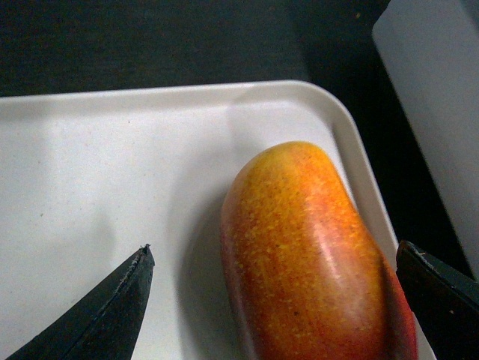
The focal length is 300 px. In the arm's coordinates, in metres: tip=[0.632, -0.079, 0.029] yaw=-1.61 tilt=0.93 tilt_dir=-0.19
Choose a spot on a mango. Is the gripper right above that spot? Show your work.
Mango: pixel (314, 224)
Going straight down, the gripper lands at: (273, 254)
Error right in the image ≈ 0.010 m
Error up in the image ≈ 0.006 m
Image right, in the arm's axes = (cos(yaw), sin(yaw)) = (cos(-1.61), sin(-1.61)) = (-0.039, -0.999)
Image up, in the arm's axes = (-sin(yaw), cos(yaw)) = (0.999, -0.039)
Move = error right · image right + error up · image up = 0.010 · (-0.039, -0.999) + 0.006 · (0.999, -0.039) = (0.006, -0.010) m
New position = tip + move = (0.632, -0.079) + (0.006, -0.010) = (0.638, -0.089) m
Distance to move = √(0.006² + (-0.010)²) = 0.012 m
Lined up (within 0.02 m)? 0.012 < 0.02, so yes
